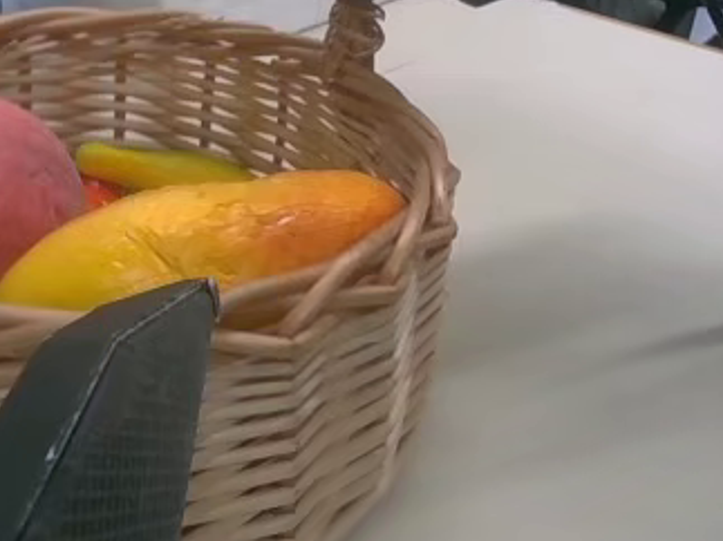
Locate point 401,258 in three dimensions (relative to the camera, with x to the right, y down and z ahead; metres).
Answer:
(0.010, -0.003, 0.208)

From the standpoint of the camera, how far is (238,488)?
0.675 ft

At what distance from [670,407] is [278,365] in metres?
0.179

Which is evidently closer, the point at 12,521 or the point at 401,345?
the point at 12,521

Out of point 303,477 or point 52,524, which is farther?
point 303,477

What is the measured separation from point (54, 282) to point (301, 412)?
0.070 meters

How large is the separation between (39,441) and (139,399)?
1.4cm

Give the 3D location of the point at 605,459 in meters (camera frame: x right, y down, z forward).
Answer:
(0.081, 0.063, 0.289)

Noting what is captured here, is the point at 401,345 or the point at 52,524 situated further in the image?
the point at 401,345

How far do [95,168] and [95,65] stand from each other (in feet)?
0.125

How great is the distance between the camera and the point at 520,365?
1.060ft

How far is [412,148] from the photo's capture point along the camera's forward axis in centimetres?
28.2

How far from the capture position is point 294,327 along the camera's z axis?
188 millimetres

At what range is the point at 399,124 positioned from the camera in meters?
0.295

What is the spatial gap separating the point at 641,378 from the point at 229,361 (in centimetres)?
19.5

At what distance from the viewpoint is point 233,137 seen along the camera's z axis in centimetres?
35.5

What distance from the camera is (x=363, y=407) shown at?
0.717 feet

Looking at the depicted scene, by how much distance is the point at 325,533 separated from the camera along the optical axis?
235 mm

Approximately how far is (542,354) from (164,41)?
0.607 ft

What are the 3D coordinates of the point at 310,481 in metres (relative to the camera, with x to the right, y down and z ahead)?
(-0.012, 0.051, 0.218)

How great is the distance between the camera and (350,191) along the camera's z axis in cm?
25.5
